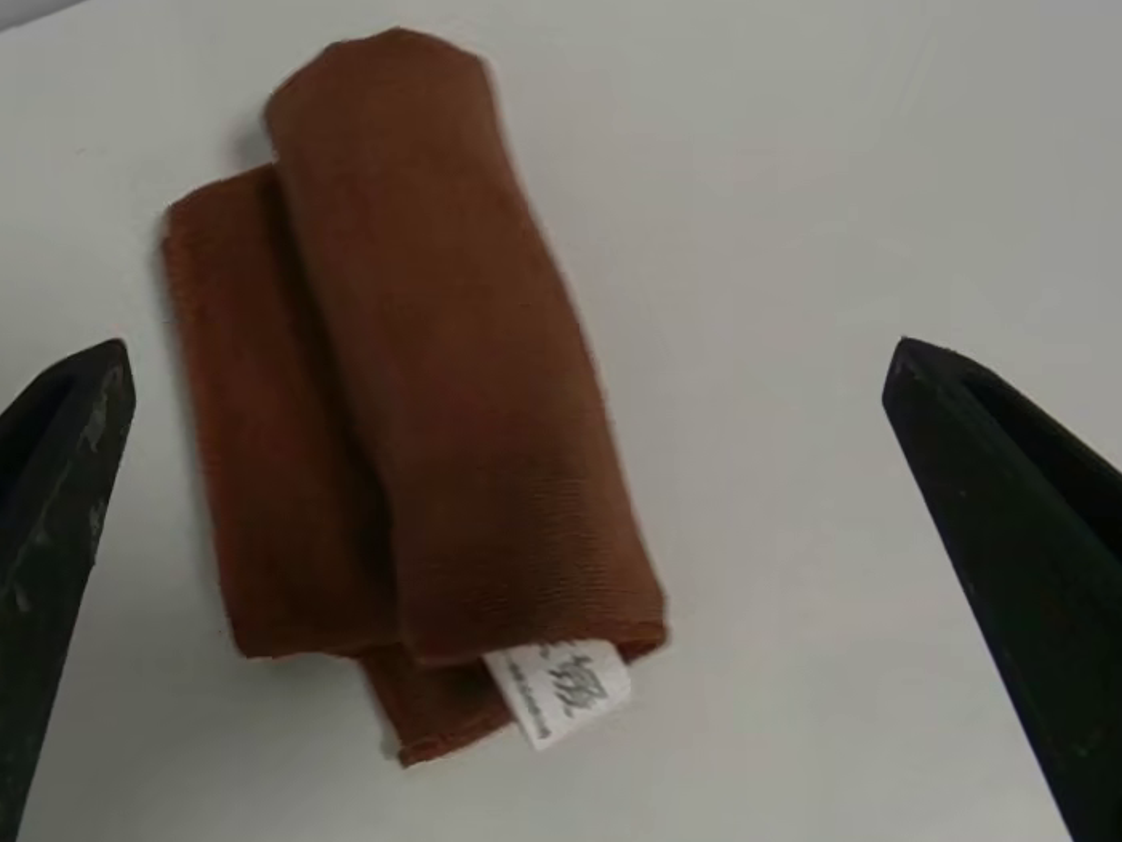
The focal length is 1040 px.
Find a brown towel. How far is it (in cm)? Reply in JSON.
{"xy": [429, 545], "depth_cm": 21.7}
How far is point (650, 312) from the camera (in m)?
0.28
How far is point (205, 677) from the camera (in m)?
0.27
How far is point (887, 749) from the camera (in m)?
0.25
